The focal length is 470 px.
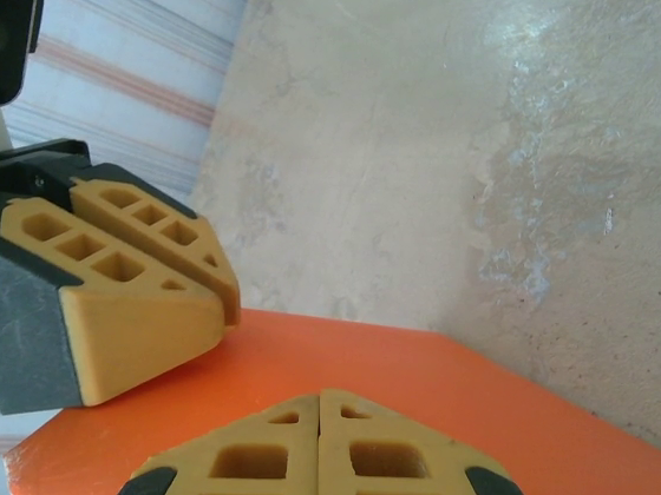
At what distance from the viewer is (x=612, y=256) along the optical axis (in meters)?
0.211

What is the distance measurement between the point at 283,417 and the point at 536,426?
12.3 cm

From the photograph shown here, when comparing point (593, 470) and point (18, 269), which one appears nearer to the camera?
point (18, 269)

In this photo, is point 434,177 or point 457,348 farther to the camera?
point 434,177

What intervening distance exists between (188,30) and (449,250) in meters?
0.571

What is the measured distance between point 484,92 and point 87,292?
0.855 feet

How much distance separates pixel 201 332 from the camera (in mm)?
125

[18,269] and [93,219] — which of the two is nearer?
[18,269]

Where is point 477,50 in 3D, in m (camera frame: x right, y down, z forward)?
(0.095, -0.128, 0.302)

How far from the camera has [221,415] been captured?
0.118 meters

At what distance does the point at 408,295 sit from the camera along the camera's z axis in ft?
0.987

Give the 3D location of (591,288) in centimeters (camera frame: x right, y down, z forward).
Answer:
(12.0, 1.9, 21.5)

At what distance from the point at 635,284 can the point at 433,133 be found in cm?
16.0

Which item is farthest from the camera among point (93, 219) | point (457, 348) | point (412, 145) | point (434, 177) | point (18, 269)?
point (412, 145)

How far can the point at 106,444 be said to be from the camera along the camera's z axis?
10.7cm

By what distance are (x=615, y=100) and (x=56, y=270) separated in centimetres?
24.7

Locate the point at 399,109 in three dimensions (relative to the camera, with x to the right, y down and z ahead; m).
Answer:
(0.052, -0.104, 0.351)

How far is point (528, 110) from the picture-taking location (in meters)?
0.263

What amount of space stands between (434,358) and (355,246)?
0.149m

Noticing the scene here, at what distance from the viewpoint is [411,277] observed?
302 mm

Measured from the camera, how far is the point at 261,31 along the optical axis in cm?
60.3

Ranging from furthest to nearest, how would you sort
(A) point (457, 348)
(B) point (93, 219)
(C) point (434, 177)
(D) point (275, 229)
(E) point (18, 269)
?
(D) point (275, 229)
(C) point (434, 177)
(A) point (457, 348)
(B) point (93, 219)
(E) point (18, 269)

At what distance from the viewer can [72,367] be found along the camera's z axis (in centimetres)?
11.4
